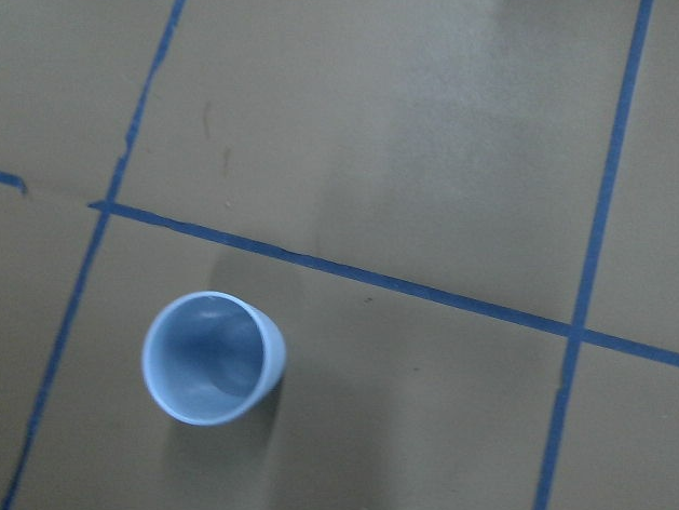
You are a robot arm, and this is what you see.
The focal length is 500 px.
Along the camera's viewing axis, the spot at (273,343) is 34.9 cm out.
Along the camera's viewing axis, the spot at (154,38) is 45.8 cm out.
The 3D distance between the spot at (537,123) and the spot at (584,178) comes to 5.9 cm.
